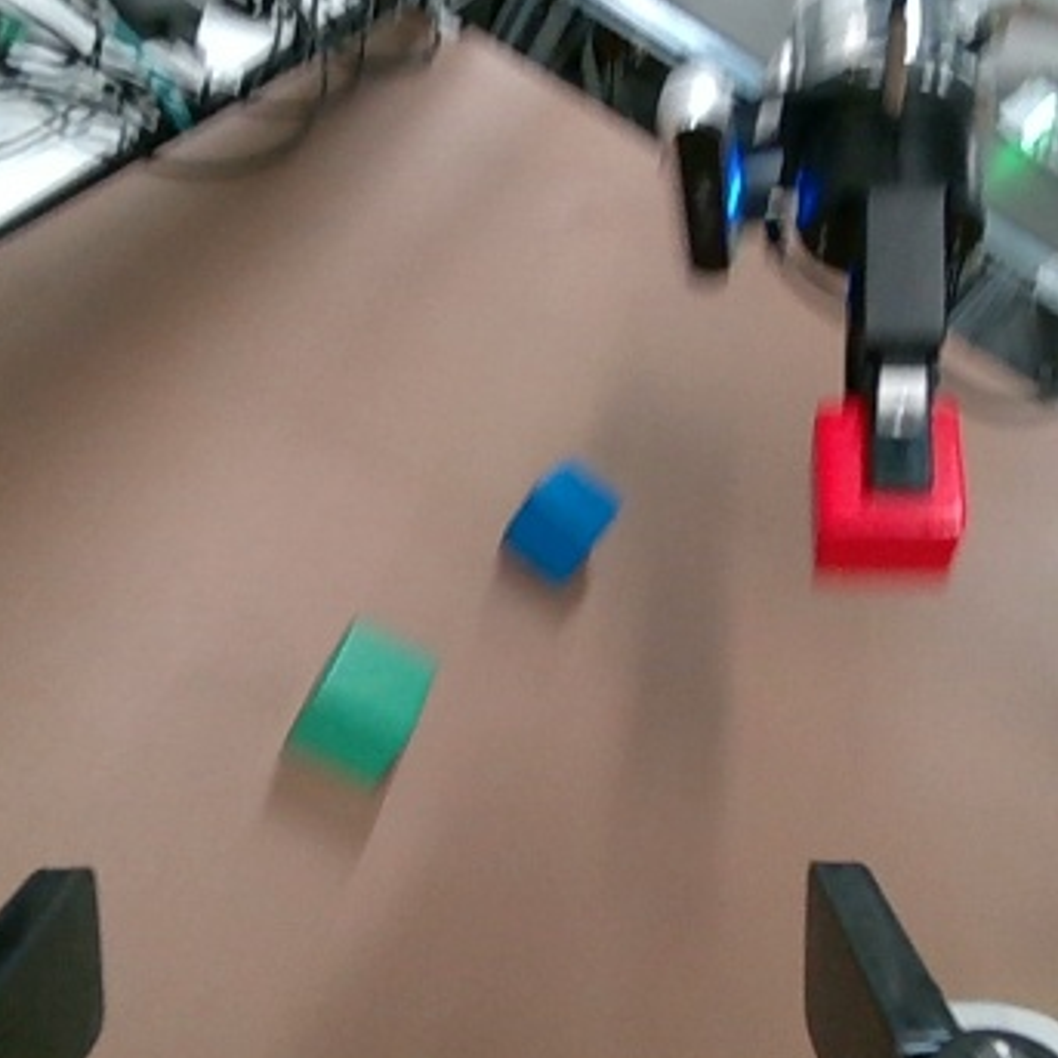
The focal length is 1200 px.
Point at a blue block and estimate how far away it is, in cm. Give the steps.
Location: (566, 516)
Endpoints: (531, 566), (593, 473)
Apparent span = sqrt((593 - 531)^2 + (566 - 473)^2) = 112 px
Actual span: about 7.2 cm
Distance = focal length * actual span / apparent span = 1200 * 7.2 / 112 = 77.1 cm
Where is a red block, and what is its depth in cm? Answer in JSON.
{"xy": [868, 532], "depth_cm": 41.3}
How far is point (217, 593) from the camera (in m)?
0.635
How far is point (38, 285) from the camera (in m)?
0.745
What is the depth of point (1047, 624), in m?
1.058
